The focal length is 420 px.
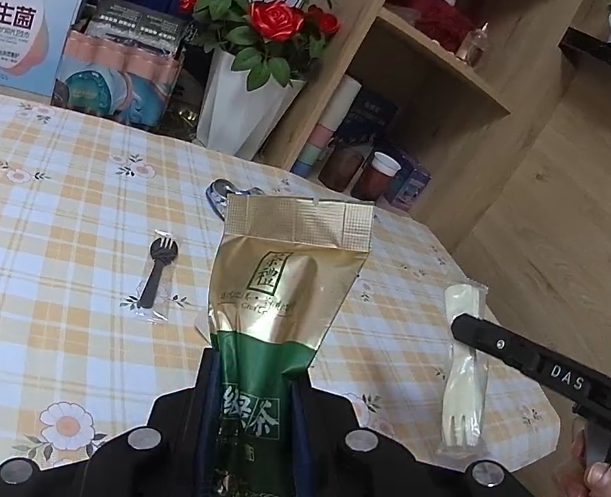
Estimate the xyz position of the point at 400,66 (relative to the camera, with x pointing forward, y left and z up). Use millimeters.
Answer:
(1059, -271, 489)

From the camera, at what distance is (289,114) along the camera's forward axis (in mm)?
794

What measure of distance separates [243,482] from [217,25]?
0.69 m

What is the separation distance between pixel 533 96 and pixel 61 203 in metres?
0.95

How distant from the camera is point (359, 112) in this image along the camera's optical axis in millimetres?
1052

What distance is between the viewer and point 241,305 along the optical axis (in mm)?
116

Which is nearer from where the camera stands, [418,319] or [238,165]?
[418,319]

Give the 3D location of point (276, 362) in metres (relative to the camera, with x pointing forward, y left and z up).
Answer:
(0.108, 0.007, -0.030)

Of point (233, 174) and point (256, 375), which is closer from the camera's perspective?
point (256, 375)

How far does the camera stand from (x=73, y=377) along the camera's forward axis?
268 mm

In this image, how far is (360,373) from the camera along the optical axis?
44.8 centimetres

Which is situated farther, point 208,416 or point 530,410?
point 530,410

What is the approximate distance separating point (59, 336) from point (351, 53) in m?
0.62

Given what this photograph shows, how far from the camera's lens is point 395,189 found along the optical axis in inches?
40.74

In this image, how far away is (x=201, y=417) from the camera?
0.08 metres

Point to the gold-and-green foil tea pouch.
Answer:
[286, 287]

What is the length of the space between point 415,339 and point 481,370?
0.30 metres

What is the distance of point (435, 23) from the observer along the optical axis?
850 millimetres
